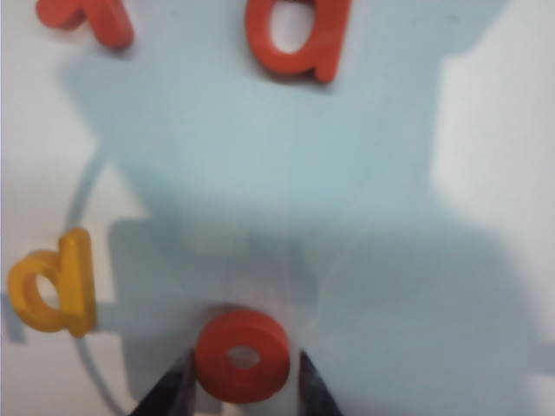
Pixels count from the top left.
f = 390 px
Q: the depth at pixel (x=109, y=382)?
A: approx. 12.4 centimeters
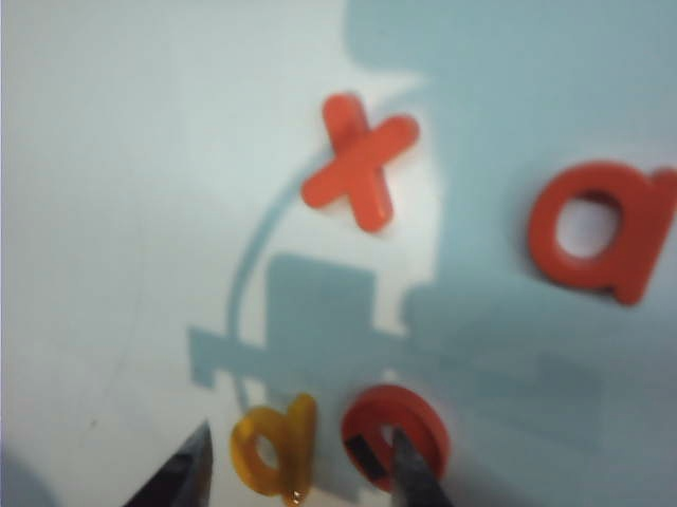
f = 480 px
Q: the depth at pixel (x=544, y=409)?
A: approx. 9.7 centimeters
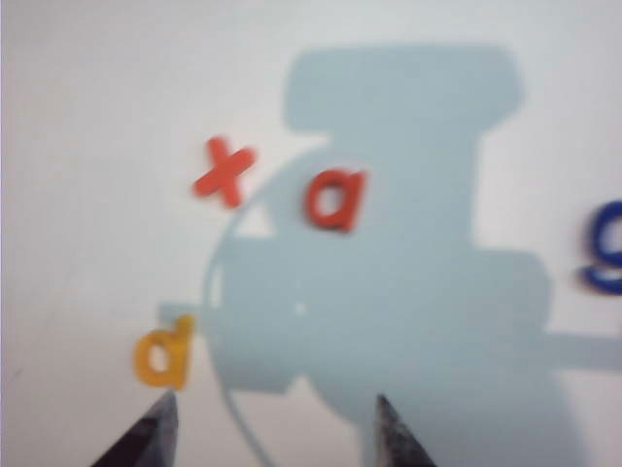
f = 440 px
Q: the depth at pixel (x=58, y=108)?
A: approx. 18.7 centimeters
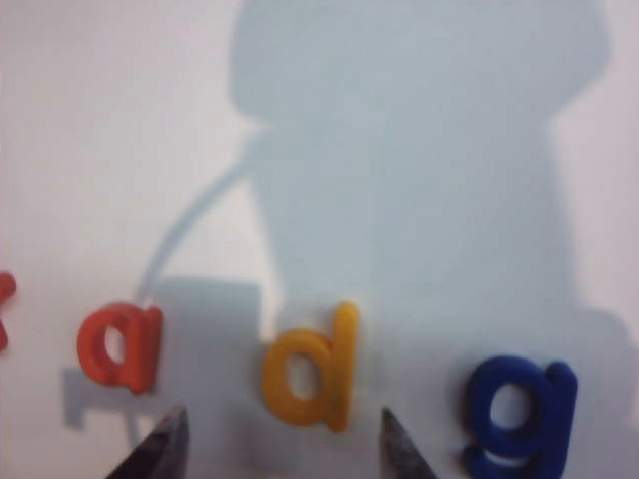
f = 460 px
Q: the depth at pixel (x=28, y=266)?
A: approx. 13.0 centimeters
